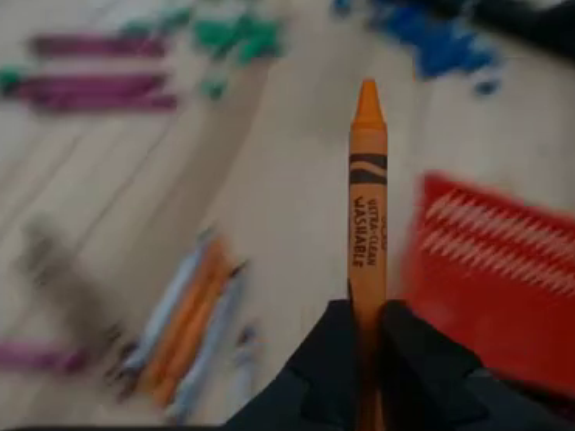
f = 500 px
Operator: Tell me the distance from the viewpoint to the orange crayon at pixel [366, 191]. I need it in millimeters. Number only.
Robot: 109
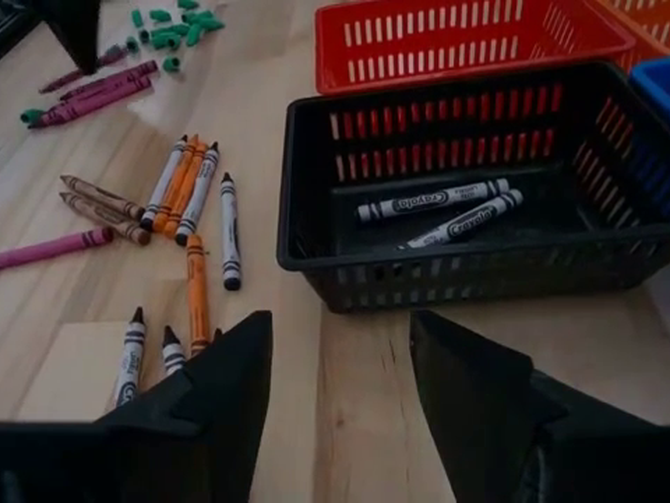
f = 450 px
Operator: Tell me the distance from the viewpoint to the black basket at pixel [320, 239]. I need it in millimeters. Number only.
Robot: 217
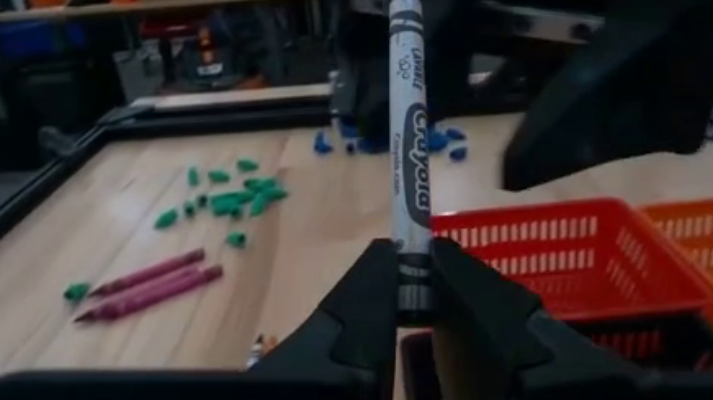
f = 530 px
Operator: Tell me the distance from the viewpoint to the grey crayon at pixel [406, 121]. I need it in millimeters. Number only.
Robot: 121
